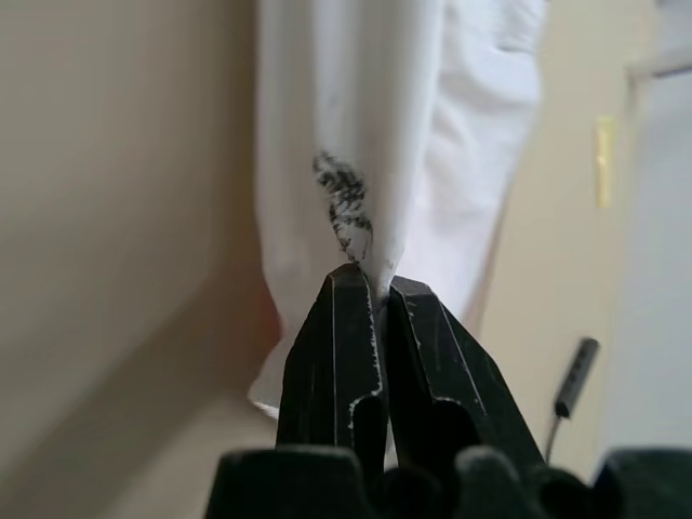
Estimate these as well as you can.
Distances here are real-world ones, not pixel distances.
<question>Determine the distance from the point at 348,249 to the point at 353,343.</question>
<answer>About 0.9 inches.</answer>
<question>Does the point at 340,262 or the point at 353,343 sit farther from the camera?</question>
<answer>The point at 340,262.</answer>
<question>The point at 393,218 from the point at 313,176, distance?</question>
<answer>About 0.8 inches.</answer>
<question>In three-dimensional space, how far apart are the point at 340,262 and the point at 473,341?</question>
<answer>About 1.2 inches.</answer>
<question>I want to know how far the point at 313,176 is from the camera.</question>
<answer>About 3.5 inches.</answer>
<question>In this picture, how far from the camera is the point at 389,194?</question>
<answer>About 3.1 inches.</answer>
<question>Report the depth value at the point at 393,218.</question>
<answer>About 3.1 inches.</answer>
